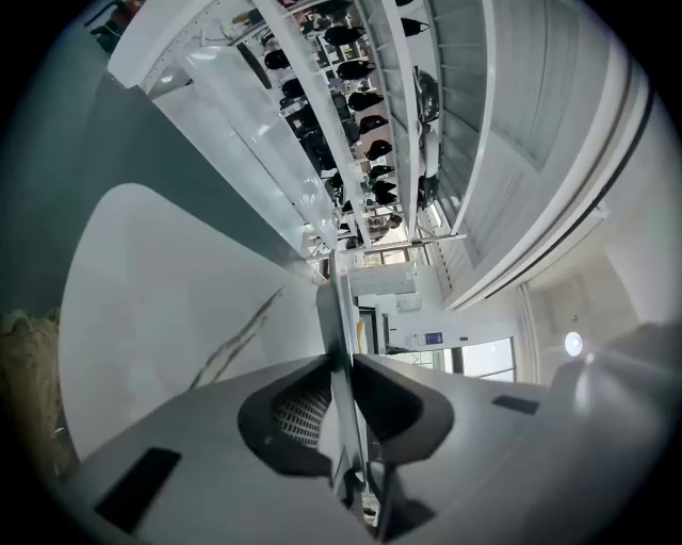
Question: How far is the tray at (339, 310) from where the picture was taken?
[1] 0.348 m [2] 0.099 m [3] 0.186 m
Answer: 2

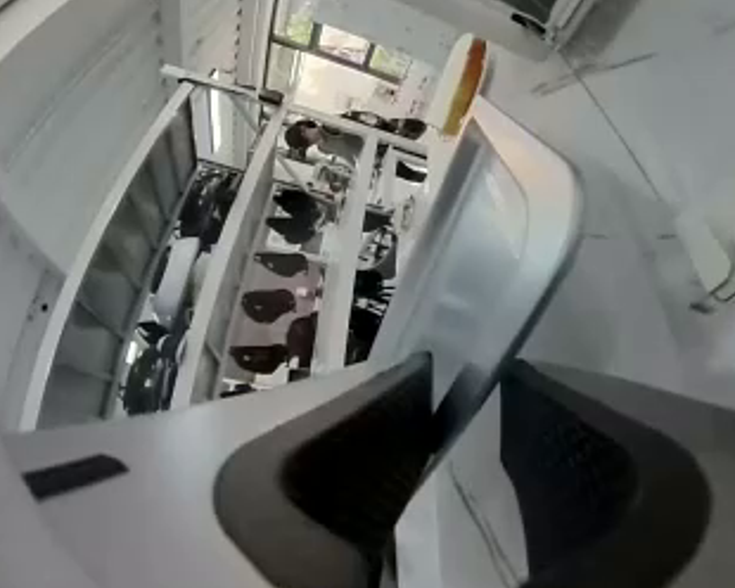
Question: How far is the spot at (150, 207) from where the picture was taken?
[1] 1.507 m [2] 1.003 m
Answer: 1

